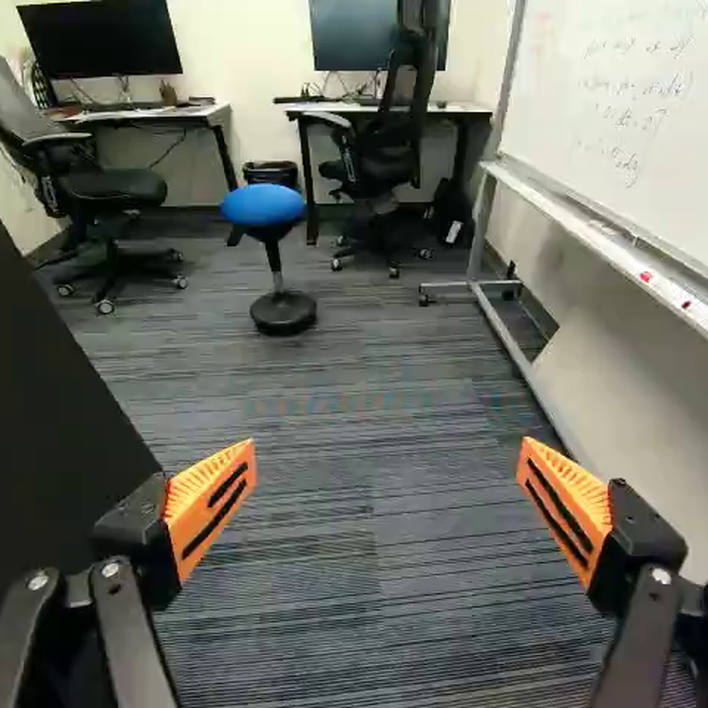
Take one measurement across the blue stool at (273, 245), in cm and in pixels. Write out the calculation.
Actual span ≈ 62.4 cm
Endpoints: (256, 184), (298, 332)
Span in pixels = √((298 − 256)² + (332 − 184)²) = 154 px
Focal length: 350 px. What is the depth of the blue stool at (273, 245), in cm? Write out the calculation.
Distance = focal length × actual span ÷ span in pixels = 350 × 62.4 ÷ 154 = 141.8 cm
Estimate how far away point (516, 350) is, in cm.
143.4
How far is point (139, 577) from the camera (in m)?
0.106
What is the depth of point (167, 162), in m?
2.565
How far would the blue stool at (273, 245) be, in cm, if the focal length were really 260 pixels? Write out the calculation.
Distance = focal length × actual span ÷ span in pixels = 260 × 62.4 ÷ 154 = 105.4 cm
